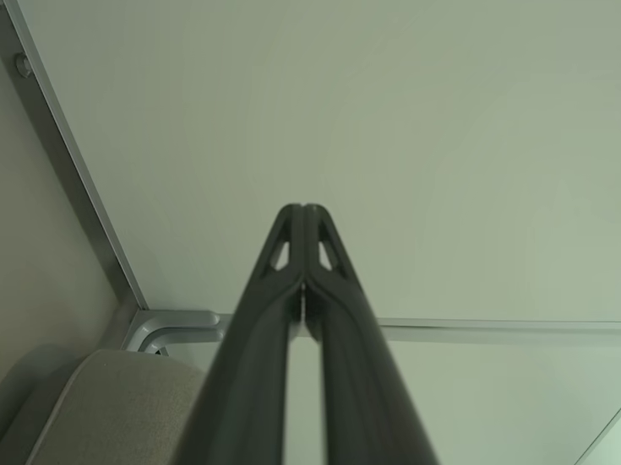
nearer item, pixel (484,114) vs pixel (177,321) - pixel (484,114)
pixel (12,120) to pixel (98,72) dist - 17.1 centimeters
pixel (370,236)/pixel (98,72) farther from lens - pixel (370,236)
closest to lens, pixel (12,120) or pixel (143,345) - pixel (12,120)
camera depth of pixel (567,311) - 80.1 centimeters
